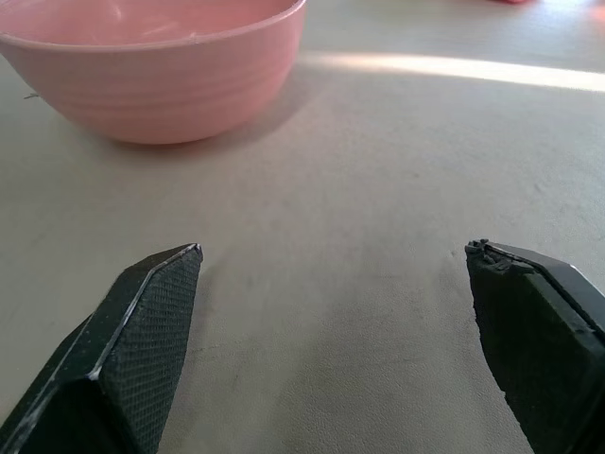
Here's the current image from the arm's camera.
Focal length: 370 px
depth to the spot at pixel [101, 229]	13.1 centimetres
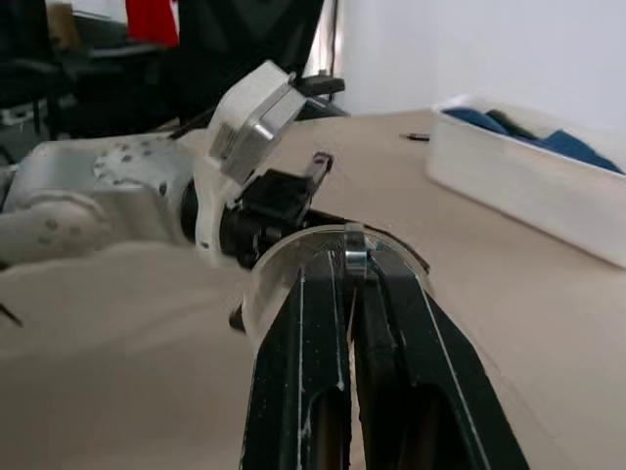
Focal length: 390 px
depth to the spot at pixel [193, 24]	97.2 centimetres
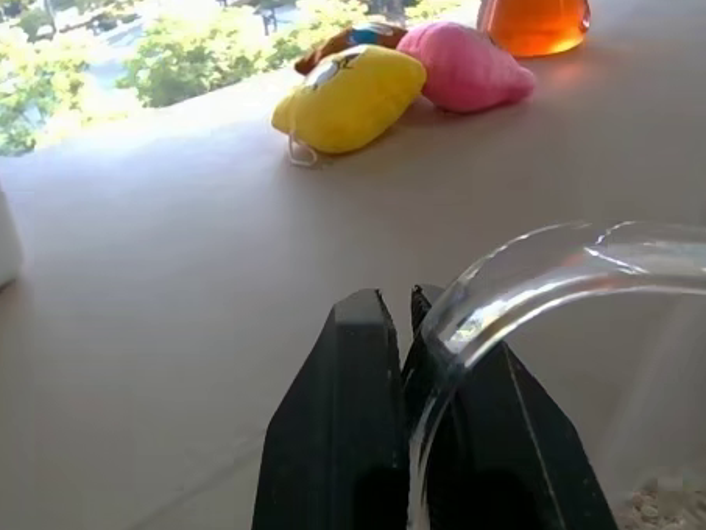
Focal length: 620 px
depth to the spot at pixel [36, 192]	43.9 centimetres
